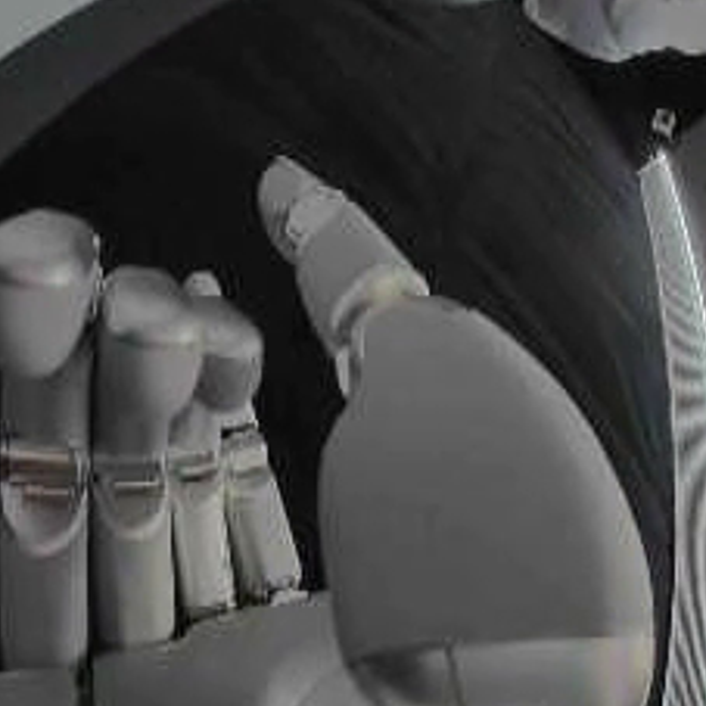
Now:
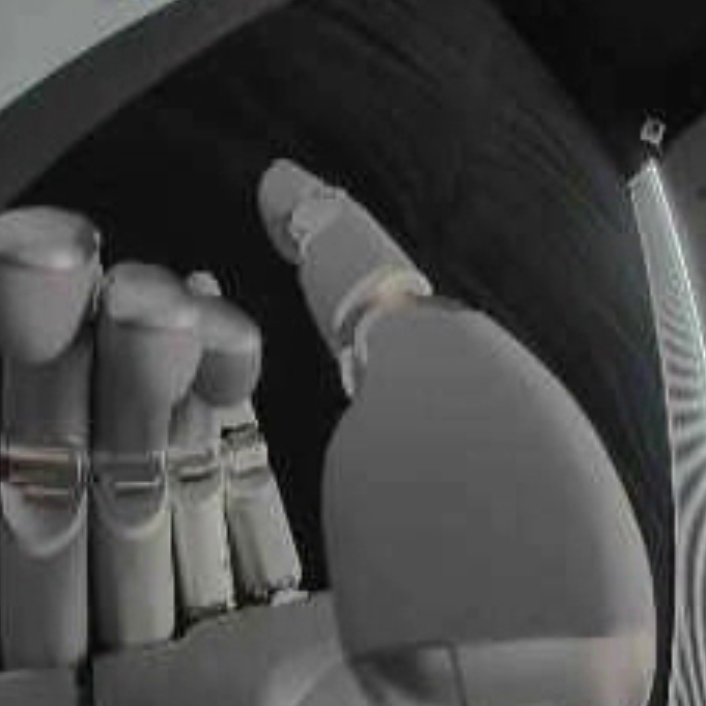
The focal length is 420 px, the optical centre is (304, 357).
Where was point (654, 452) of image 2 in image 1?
[657, 438]
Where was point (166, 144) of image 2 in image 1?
[178, 109]
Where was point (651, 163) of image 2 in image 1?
[661, 153]
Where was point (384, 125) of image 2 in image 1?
[395, 100]
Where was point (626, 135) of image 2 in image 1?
[637, 124]
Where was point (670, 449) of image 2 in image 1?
[672, 438]
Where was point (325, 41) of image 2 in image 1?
[337, 15]
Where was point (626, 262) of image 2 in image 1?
[633, 250]
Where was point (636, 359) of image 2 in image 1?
[640, 346]
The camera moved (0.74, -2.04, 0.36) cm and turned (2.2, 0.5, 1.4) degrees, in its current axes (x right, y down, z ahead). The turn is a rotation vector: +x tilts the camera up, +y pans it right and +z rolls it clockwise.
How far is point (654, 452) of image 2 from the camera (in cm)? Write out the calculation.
Same point in image 1: (657, 438)
Lens distortion: too large to triangulate
Depth ≈ 118.2 cm
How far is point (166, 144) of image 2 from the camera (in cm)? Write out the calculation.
Same point in image 1: (178, 109)
Lens distortion: too large to triangulate
Depth ≈ 74.3 cm
